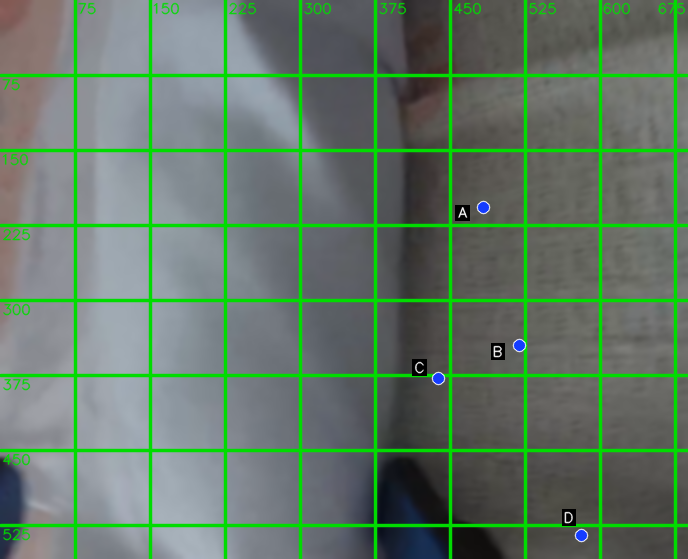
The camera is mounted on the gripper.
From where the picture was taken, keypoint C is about 0.147 metres away.
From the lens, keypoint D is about 0.113 metres away.
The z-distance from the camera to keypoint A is 0.142 metres.
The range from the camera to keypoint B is 0.131 metres.
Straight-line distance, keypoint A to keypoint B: 0.034 metres.
